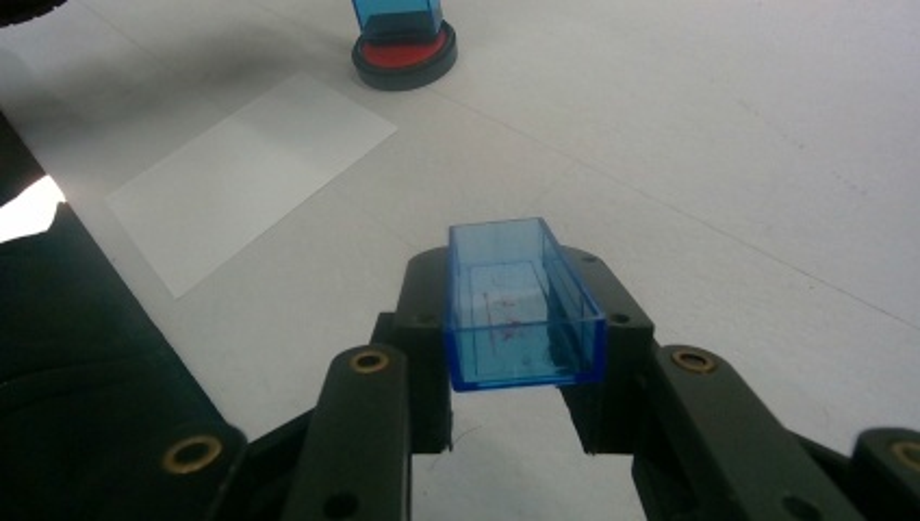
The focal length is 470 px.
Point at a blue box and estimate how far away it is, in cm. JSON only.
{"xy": [526, 324], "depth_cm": 7.6}
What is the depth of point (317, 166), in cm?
26.8
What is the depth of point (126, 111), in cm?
32.6
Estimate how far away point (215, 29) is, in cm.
37.5
